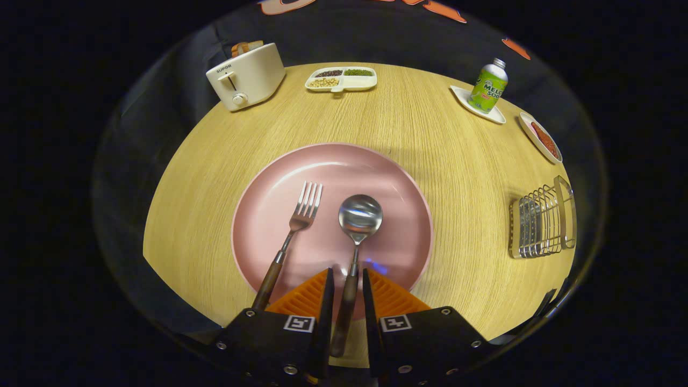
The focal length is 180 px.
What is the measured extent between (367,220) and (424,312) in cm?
10.7

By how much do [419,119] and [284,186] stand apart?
0.839ft

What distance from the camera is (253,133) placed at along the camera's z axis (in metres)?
0.264

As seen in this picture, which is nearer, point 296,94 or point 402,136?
point 402,136

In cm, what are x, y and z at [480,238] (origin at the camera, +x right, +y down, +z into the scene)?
(16.7, 5.6, 17.3)

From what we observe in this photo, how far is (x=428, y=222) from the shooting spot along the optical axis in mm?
159

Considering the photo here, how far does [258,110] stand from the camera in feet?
0.972

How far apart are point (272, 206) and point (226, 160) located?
157 mm

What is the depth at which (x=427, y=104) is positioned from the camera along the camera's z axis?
281mm

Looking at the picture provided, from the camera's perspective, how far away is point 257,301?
114 mm

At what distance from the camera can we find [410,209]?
181 millimetres

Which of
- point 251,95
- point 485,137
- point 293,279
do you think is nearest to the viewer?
point 293,279

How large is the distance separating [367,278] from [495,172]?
26.9 cm

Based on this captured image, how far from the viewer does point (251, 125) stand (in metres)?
0.275

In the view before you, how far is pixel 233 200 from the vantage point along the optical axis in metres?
0.211

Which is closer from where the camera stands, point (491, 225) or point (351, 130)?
point (491, 225)

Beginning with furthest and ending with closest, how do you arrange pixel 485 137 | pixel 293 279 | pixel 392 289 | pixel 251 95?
pixel 251 95, pixel 485 137, pixel 293 279, pixel 392 289

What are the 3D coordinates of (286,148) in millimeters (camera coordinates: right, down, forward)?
(-93, -91, 243)

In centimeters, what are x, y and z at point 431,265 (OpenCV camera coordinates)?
(9.2, 8.2, 16.7)

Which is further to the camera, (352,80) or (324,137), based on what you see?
(352,80)

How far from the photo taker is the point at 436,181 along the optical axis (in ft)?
0.686

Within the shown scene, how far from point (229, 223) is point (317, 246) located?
0.131 meters

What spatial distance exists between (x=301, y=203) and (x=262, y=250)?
0.256 feet
